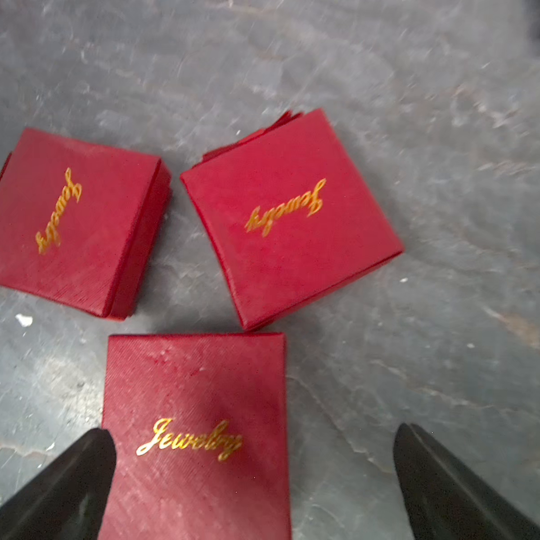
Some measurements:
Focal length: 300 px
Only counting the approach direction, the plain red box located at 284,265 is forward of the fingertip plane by 3 inches.
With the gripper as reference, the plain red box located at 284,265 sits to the right.
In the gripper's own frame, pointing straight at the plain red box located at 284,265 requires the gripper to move up.
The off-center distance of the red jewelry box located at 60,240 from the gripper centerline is 4 inches to the left.
